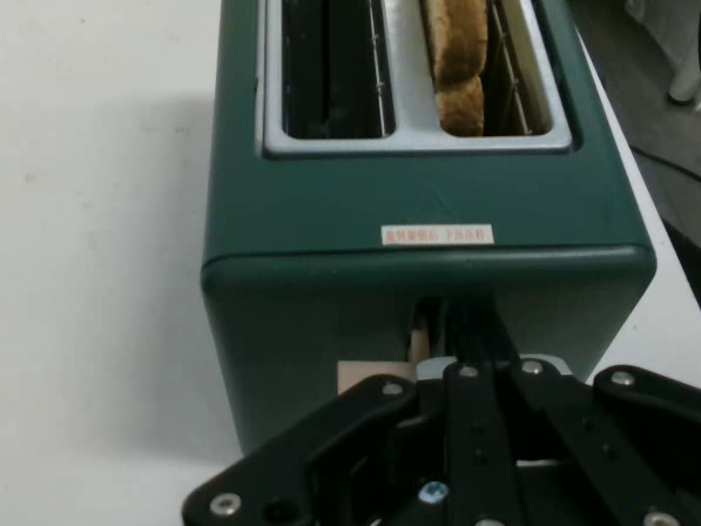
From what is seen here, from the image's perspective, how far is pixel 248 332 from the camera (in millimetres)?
210

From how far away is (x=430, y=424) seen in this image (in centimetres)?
14.3

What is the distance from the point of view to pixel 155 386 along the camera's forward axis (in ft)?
1.107

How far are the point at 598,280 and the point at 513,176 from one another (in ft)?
0.126

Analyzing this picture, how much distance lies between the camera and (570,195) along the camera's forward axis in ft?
0.676

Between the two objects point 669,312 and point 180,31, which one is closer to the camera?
point 669,312

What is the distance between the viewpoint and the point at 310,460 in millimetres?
121

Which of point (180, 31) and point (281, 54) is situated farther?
point (180, 31)

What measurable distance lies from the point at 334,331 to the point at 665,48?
130.8cm

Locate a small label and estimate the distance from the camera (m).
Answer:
(437,235), 0.197 m

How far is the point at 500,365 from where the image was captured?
0.522ft

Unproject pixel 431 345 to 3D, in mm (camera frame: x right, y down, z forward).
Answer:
(24, 25, 210)

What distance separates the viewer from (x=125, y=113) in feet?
1.458

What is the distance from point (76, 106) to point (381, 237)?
0.321 metres

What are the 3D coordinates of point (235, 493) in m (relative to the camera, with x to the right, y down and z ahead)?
(-0.018, 0.036, 0.112)

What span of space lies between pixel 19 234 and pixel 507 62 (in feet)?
0.905

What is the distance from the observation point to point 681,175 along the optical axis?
115.7cm

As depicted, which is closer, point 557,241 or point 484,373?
point 484,373
